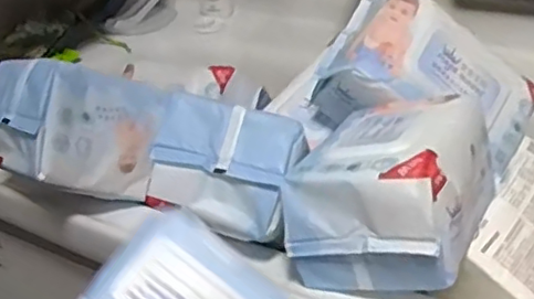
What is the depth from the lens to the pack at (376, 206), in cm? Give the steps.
Edges: (282, 194), (494, 194)
Real size parallel to the image plane ≈ 15.3 cm
Apparent size = 494 − 282 = 212 px
Focal length ≈ 650 px
Depth = focal length × real size / apparent size = 650 × 15.3 / 212 = 46.9 cm
